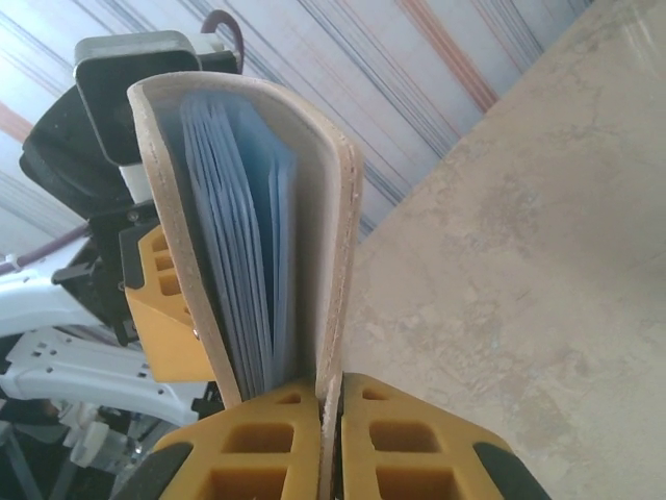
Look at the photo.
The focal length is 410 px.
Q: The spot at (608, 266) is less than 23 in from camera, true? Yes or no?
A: yes
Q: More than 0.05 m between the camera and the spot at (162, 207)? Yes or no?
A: yes
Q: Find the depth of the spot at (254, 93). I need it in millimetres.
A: The depth is 90 mm.
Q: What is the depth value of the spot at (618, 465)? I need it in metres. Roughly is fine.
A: 0.27 m or so.
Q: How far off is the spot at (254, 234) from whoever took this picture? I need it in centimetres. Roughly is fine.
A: It's roughly 8 cm from the lens.
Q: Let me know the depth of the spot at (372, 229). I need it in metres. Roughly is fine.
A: Roughly 0.76 m from the viewpoint.
